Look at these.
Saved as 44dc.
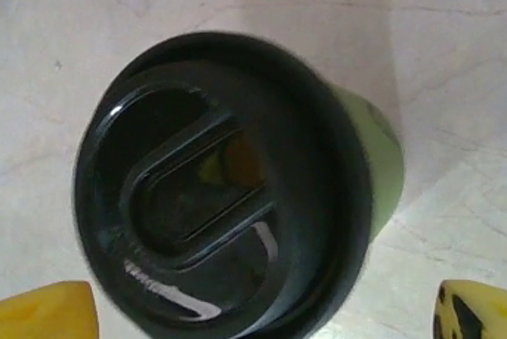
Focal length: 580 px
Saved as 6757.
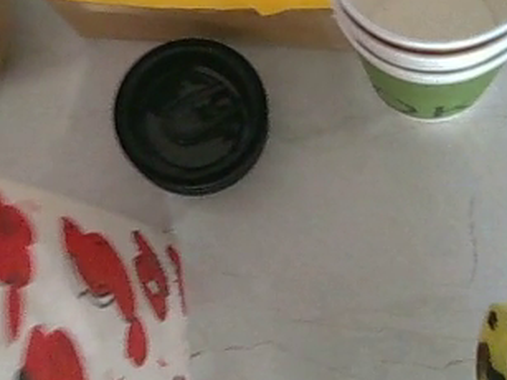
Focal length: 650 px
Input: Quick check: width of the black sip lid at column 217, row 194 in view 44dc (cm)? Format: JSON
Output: {"estimate_cm": 8}
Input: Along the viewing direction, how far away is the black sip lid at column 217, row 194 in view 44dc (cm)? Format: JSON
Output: {"estimate_cm": 15}
